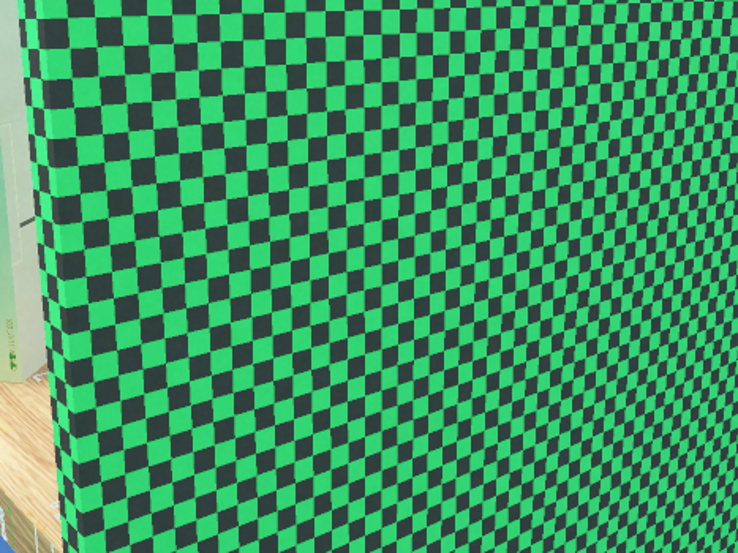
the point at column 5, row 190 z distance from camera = 19.7 inches
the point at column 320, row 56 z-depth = 13.5 inches
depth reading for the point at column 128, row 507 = 12.9 inches
